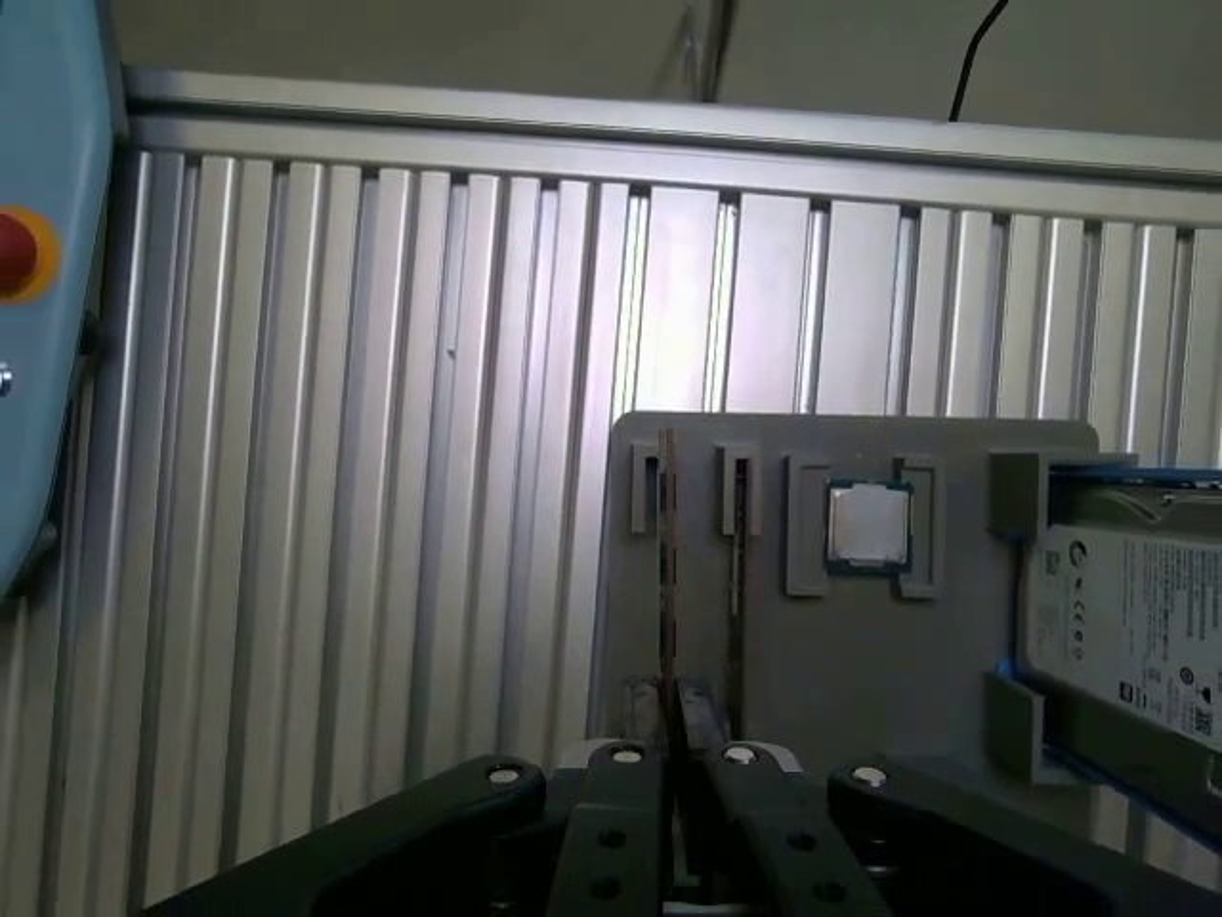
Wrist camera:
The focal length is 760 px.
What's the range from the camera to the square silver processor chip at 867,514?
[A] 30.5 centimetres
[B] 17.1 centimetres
A

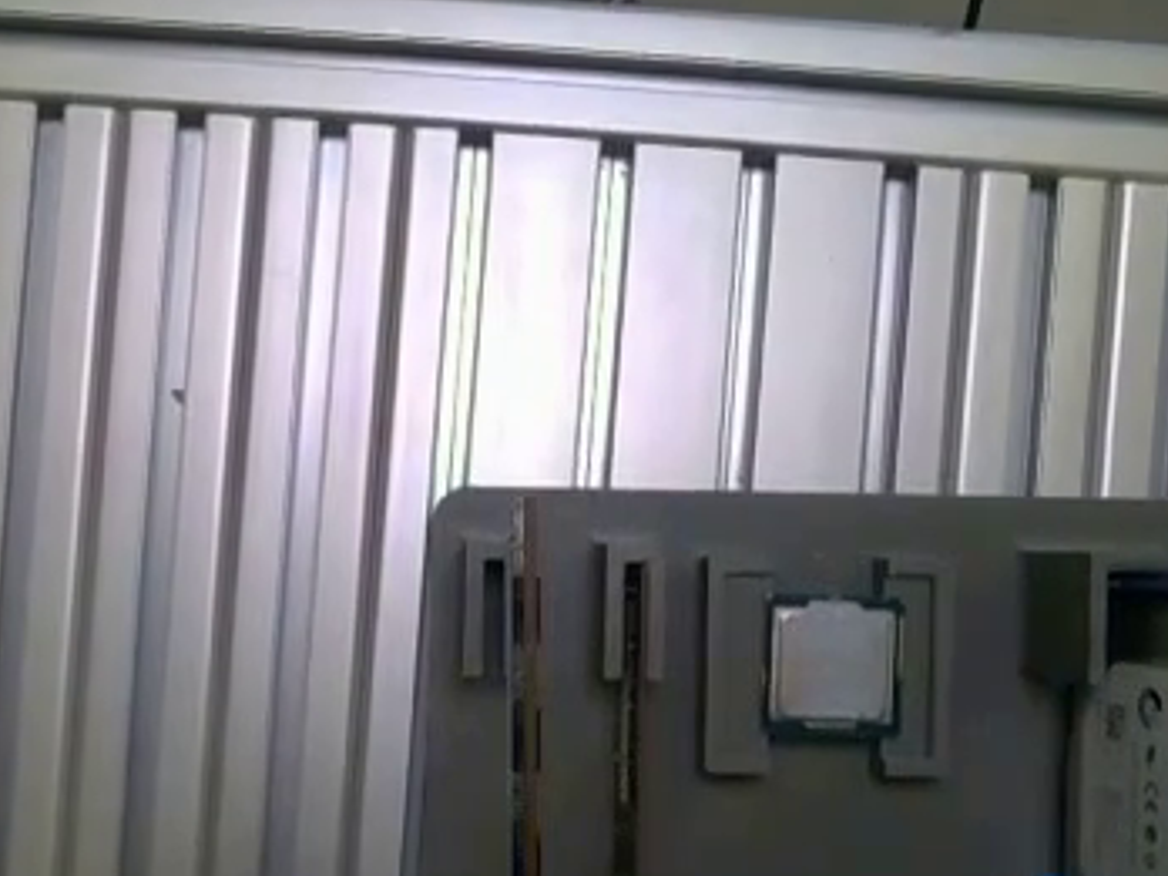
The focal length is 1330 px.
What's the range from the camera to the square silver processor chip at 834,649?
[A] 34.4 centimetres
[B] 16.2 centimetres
A

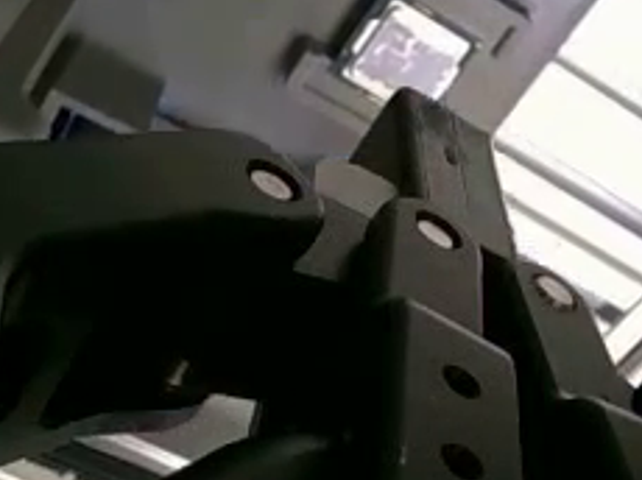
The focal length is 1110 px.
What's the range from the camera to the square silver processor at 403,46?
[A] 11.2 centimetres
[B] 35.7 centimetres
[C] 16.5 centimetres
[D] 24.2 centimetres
B

